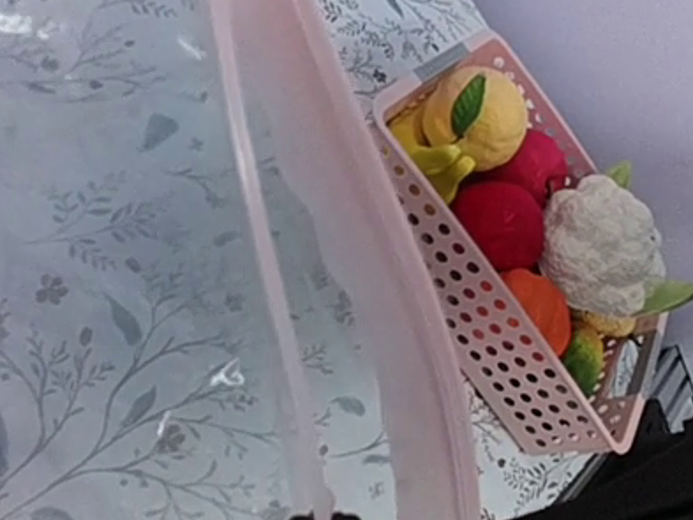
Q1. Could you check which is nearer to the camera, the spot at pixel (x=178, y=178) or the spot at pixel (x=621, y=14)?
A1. The spot at pixel (x=178, y=178).

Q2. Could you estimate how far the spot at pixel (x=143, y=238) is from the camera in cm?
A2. 31.8 centimetres.

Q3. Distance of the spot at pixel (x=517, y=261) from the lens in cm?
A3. 40.4 centimetres.

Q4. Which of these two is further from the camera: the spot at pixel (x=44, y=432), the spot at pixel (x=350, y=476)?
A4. The spot at pixel (x=350, y=476).

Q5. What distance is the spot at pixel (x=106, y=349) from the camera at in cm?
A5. 28.4 centimetres.

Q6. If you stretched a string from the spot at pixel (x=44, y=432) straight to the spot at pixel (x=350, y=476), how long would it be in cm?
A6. 17.6 centimetres.

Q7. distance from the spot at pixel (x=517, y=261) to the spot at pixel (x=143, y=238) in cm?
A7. 24.6 centimetres.

